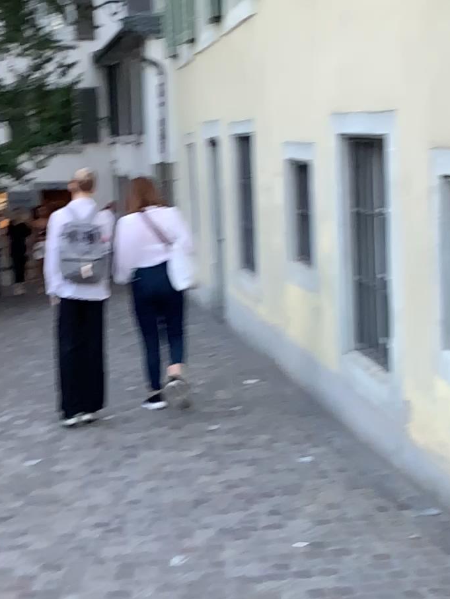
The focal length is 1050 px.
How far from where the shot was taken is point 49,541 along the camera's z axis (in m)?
4.74

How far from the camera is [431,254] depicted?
4866mm

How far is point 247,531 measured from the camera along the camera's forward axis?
186 inches

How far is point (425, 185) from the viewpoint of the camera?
15.8 feet
